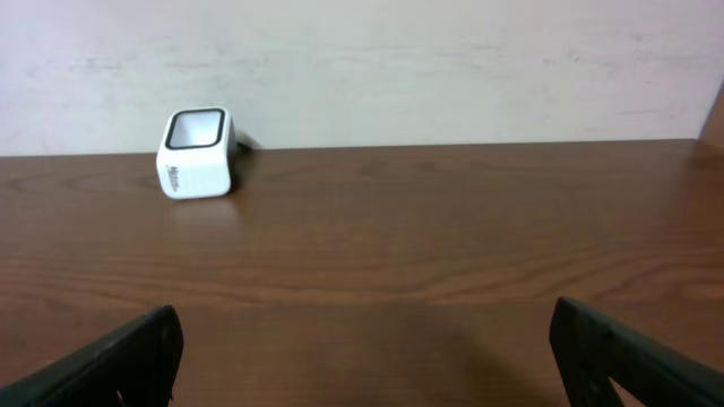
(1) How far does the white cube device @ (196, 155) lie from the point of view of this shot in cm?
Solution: 44.5 cm from the camera.
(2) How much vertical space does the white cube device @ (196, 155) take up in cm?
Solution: I'd say 8.3 cm.
